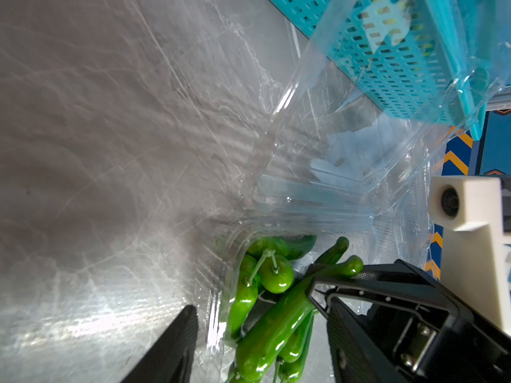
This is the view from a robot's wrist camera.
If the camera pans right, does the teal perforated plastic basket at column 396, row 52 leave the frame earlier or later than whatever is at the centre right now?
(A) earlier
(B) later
B

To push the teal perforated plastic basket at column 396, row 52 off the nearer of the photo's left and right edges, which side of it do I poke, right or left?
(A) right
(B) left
B

